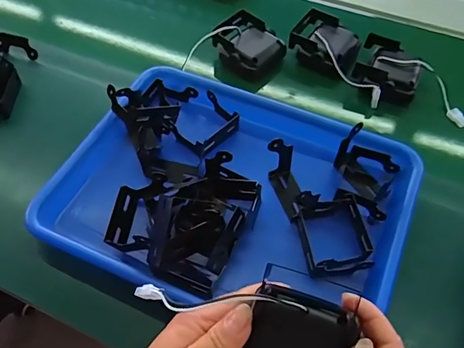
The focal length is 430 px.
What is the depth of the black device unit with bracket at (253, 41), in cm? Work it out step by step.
Edge pixels: (221, 22), (271, 71)
Physical size: about 9.2 cm
Size in pixels = sqrt((271 - 221)^2 + (71 - 22)^2) = 70 px
Distance from the camera = focal length * physical size / size in pixels = 430 * 9.2 / 70 = 56.5 cm
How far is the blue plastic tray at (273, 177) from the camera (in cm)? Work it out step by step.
Edge pixels: (42, 187), (391, 299)
Physical size: about 36.2 cm
Size in pixels = sqrt((391 - 42)^2 + (299 - 187)^2) = 367 px
Distance from the camera = focal length * physical size / size in pixels = 430 * 36.2 / 367 = 42.4 cm
